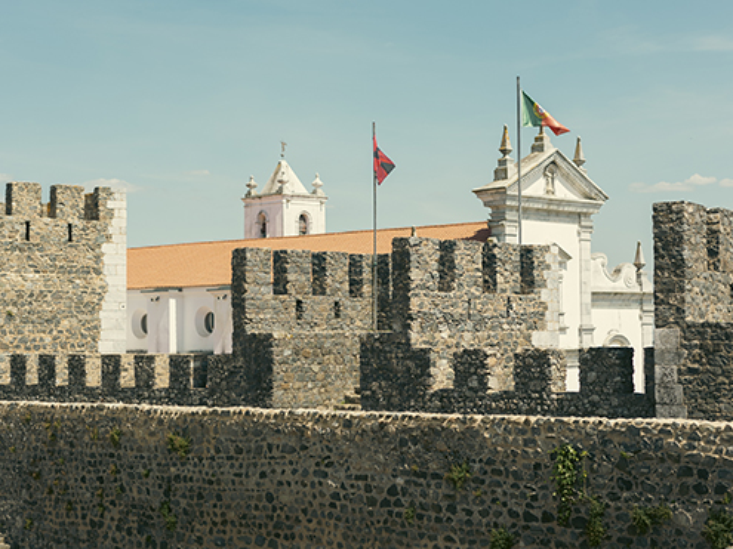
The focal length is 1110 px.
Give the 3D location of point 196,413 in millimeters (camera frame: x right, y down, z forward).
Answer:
(-2117, 1731, 13765)

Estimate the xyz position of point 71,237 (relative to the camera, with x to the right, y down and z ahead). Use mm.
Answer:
(-5612, -705, 21020)

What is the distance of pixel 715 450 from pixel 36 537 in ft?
35.2

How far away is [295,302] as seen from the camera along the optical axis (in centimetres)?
1668

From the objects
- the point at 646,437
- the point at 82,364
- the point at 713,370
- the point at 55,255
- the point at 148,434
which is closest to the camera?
the point at 646,437

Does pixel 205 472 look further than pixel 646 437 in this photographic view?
Yes

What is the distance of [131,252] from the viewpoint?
41.5m

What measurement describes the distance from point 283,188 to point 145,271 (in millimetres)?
12134

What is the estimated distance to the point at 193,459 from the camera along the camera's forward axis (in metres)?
13.8

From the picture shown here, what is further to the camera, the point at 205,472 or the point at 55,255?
the point at 55,255

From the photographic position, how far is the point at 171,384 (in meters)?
16.4

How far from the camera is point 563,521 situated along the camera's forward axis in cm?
1038

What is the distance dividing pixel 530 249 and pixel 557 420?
564 centimetres

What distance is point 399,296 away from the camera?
1460 centimetres

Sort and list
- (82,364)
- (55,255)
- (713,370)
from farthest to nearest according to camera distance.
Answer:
(55,255) → (82,364) → (713,370)

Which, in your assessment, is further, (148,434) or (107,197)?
(107,197)

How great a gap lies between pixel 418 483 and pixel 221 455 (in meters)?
2.96

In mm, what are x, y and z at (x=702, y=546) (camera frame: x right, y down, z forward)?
(2838, 2302, 9476)

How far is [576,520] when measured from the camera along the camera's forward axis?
33.9 ft

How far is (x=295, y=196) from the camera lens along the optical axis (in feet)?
165

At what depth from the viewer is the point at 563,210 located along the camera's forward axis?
31296mm

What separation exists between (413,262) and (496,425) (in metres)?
3.95

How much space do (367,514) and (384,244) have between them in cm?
1919
